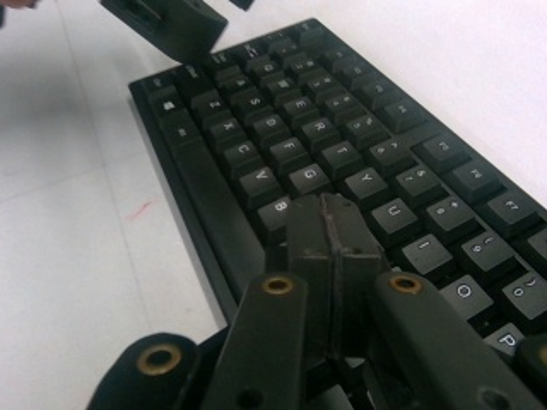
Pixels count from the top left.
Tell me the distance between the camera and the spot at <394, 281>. I'd estimate 0.070 metres.
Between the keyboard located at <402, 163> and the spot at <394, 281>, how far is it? I get 0.099 metres.
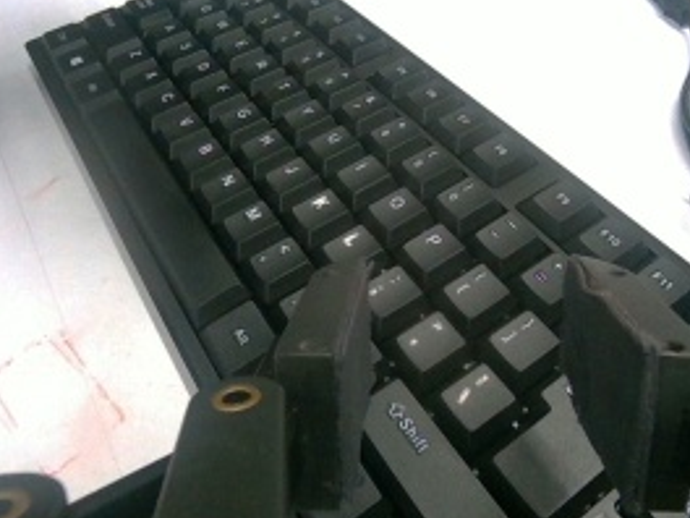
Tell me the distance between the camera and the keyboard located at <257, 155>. I'd estimate 0.195 metres.
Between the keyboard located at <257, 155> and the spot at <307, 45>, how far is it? I get 0.066 metres.
